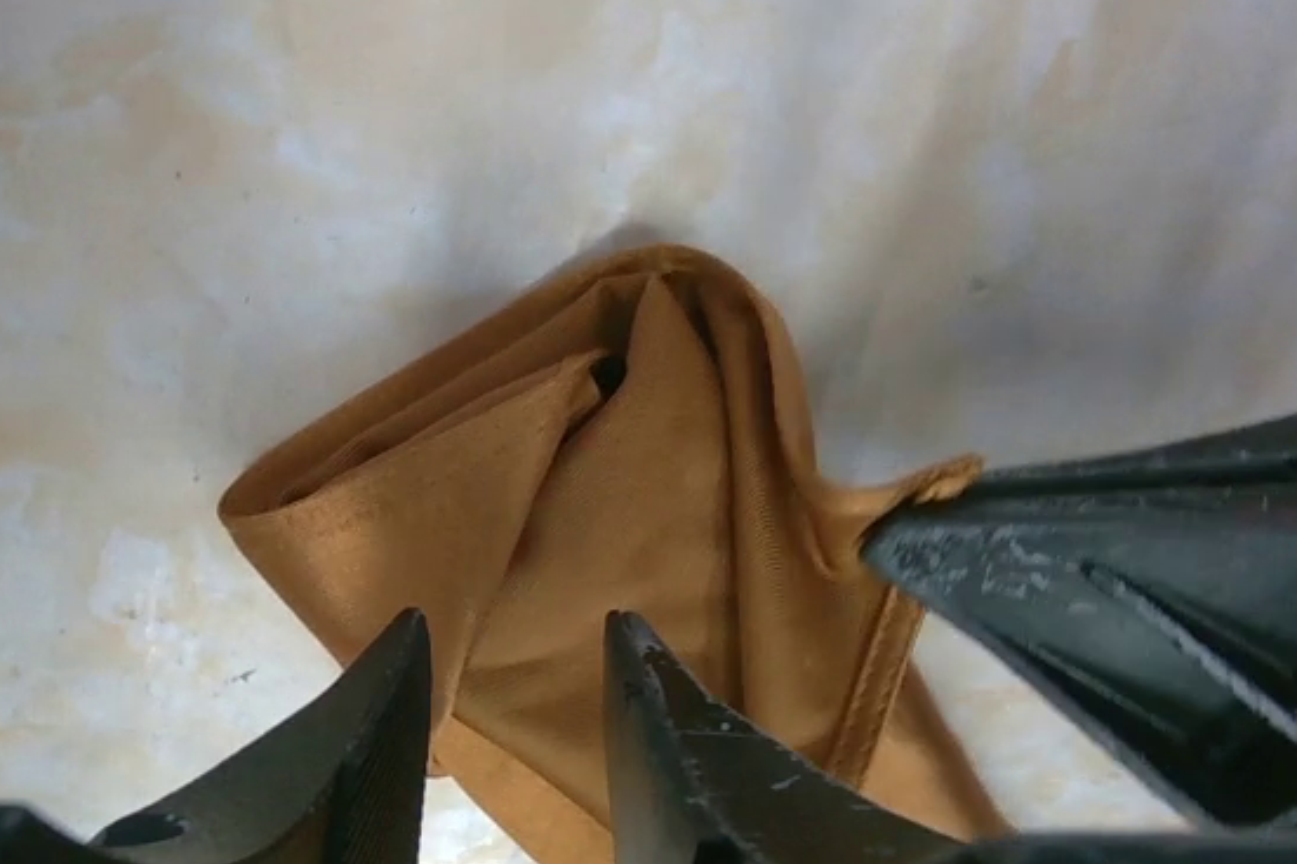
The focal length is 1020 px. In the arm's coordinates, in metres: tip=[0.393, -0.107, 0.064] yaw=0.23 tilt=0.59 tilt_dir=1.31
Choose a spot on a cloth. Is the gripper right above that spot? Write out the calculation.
Cloth: pixel (566, 476)
Going straight down, the gripper lands at: (482, 583)
Gap right in the image ≈ 0.018 m
Gap up in the image ≈ 0.013 m
Image right, in the arm's axes = (cos(yaw), sin(yaw)) = (cos(0.23), sin(0.23)) = (0.974, 0.228)
Image up, in the arm's axes = (-sin(yaw), cos(yaw)) = (-0.228, 0.974)
Move = gap right × image right + gap up × image up = 0.018 × (0.974, 0.228) + 0.013 × (-0.228, 0.974) = (0.015, 0.017) m
New position = tip + move = (0.393, -0.107) + (0.015, 0.017) = (0.408, -0.090) m
Length of the move = √(0.015² + 0.017²) = 0.023 m
Lined up (within 0.02 m)? 0.023 ≥ 0.02, so no
